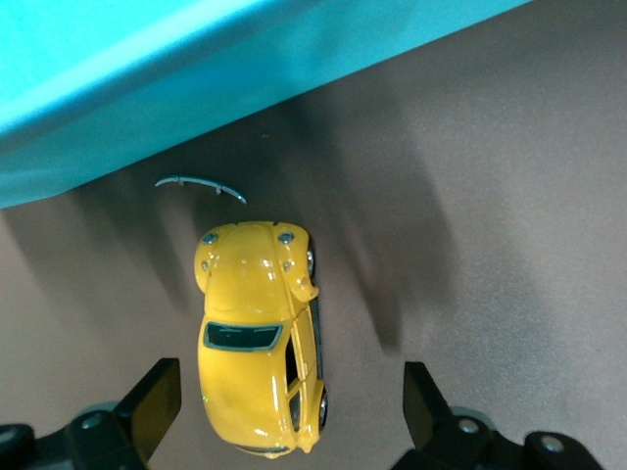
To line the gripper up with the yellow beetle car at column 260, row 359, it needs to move 1.0 centimeters to the left.
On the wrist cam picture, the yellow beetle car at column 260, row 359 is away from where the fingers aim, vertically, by 2.1 centimeters up.
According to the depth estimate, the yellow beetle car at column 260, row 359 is 13.7 centimeters from the camera.
